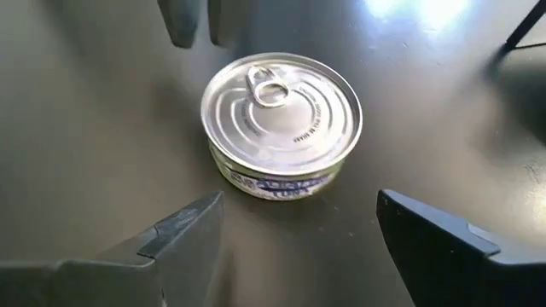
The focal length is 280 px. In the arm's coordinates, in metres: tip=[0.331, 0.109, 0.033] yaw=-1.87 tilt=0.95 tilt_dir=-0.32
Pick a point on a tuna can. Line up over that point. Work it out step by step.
Tuna can: at (281, 111)
Spot straight below the gripper: (295, 237)
Error right in the picture ≈ -0.008 m
Error up in the picture ≈ 0.050 m
Picture right, in the arm's axes = (cos(yaw), sin(yaw)) = (cos(-1.87), sin(-1.87)) = (-0.295, -0.956)
Picture up, in the arm's axes = (-sin(yaw), cos(yaw)) = (0.956, -0.295)
Move = error right * picture right + error up * picture up = -0.008 * (-0.295, -0.956) + 0.050 * (0.956, -0.295) = (0.050, -0.007) m
New position = tip + move = (0.331, 0.109) + (0.050, -0.007) = (0.381, 0.102) m
Length of the move = sqrt(0.050^2 + (-0.007)^2) = 0.050 m
Lined up already (within 0.02 m)? 0.050 >= 0.02, so no
